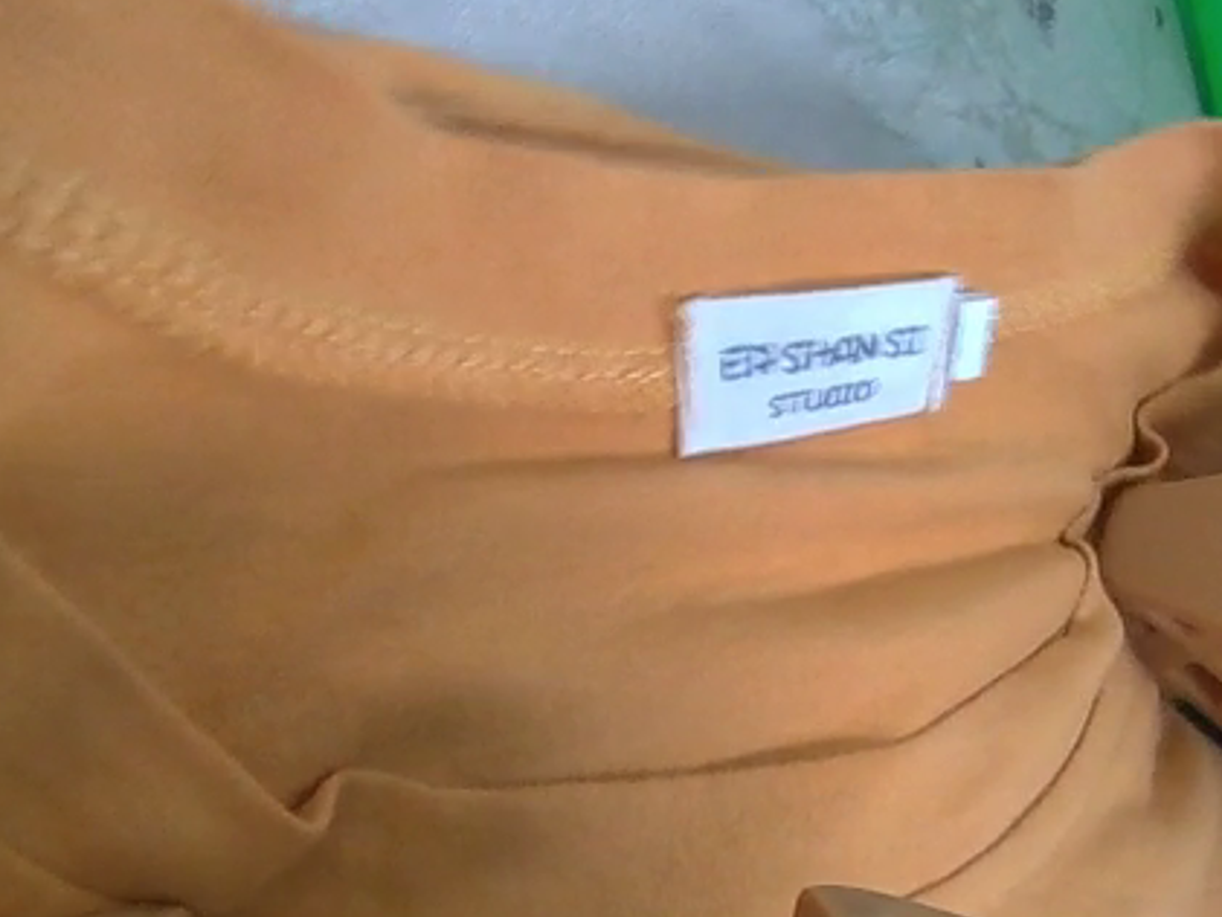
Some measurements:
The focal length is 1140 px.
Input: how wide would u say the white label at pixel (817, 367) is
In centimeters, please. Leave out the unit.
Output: 1.7
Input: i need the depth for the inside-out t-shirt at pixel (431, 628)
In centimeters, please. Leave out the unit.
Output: 11.2
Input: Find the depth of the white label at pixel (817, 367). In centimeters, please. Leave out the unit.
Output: 13.2
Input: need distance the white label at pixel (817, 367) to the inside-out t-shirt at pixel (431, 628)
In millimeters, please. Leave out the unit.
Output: 56
